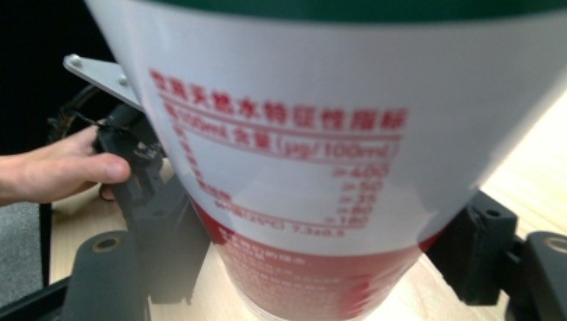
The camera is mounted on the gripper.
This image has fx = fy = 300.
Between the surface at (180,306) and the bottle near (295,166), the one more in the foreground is the bottle near (295,166).
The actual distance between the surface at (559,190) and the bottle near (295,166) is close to 32.3 cm.
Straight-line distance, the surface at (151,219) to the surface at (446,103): 6.3 cm.
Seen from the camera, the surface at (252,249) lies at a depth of 6.3 cm.
